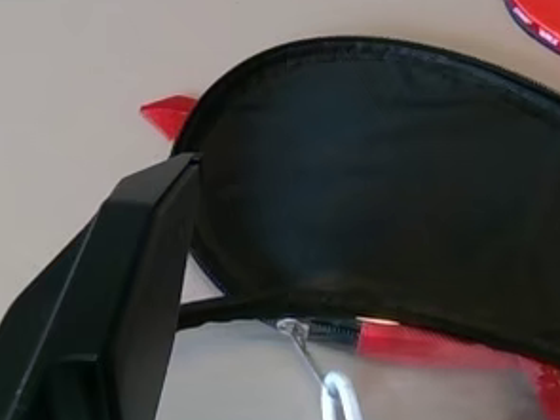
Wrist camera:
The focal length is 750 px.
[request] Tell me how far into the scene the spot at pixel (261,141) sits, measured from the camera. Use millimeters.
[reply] 321 mm
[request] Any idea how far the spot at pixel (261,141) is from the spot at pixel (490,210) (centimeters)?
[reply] 10.0 cm
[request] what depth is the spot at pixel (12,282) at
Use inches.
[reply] 11.3 in
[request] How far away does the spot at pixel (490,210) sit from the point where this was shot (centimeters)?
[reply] 29.8 cm
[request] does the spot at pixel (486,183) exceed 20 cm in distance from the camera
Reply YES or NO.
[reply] YES
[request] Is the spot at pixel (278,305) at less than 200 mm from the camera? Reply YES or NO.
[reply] NO
